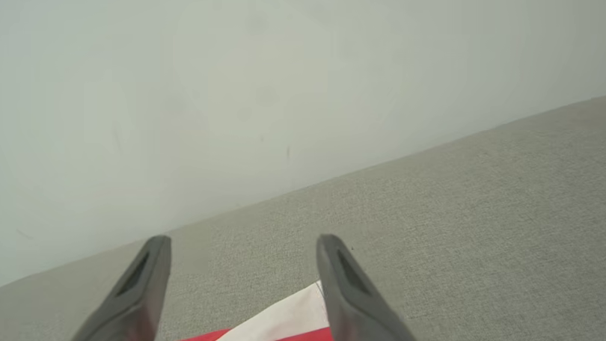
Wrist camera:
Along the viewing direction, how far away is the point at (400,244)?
around 0.311 metres

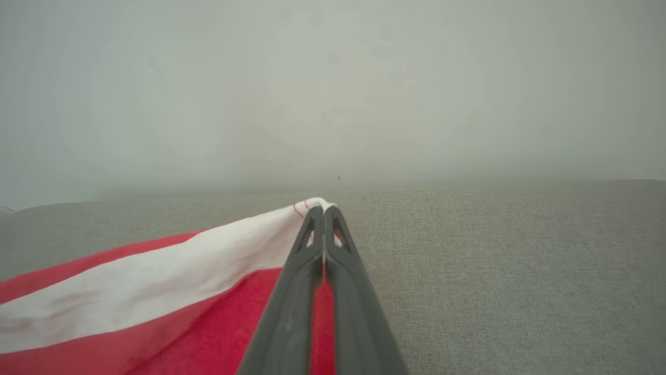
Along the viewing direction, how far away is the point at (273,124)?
around 0.395 metres

